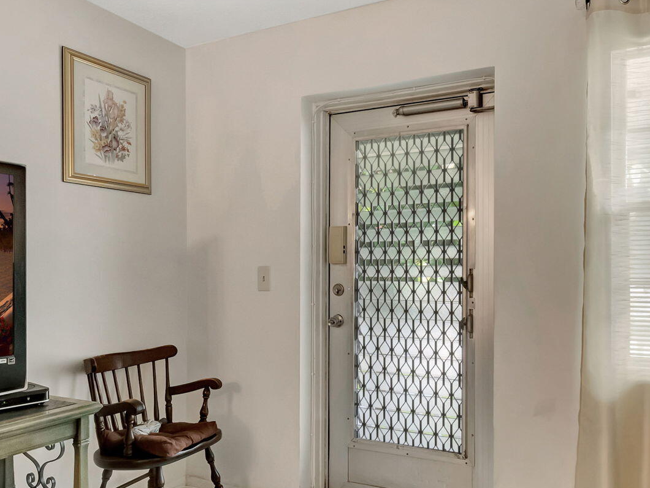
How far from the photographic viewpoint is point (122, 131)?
3086 mm

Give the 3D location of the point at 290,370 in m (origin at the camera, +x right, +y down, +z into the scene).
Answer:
(-0.18, 0.69, 3.02)

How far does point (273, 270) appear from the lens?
3111 mm

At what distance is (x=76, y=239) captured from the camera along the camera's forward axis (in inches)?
111

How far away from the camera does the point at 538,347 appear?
7.67 feet

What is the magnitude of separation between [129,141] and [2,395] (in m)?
1.48

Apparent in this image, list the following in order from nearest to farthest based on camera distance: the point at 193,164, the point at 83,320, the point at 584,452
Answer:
the point at 584,452 → the point at 83,320 → the point at 193,164

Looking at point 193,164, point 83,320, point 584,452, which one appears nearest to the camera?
point 584,452

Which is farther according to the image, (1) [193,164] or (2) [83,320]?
(1) [193,164]

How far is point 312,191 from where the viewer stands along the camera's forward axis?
3.14 metres

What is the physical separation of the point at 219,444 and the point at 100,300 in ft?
3.56

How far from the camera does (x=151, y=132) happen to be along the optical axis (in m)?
3.27

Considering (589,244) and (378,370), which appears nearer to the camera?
(589,244)

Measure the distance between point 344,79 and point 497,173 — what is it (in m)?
0.97

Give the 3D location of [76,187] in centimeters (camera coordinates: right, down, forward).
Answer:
(-118, -26, 285)

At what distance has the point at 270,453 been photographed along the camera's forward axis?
3.06 meters

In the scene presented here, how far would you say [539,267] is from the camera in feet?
7.73

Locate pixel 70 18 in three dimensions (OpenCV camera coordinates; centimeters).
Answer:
(-120, -106, 288)

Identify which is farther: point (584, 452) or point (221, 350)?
point (221, 350)

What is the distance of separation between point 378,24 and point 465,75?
0.53m

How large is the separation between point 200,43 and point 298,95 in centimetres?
79

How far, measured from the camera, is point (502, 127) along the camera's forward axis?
248 cm

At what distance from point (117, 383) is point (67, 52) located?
161 cm
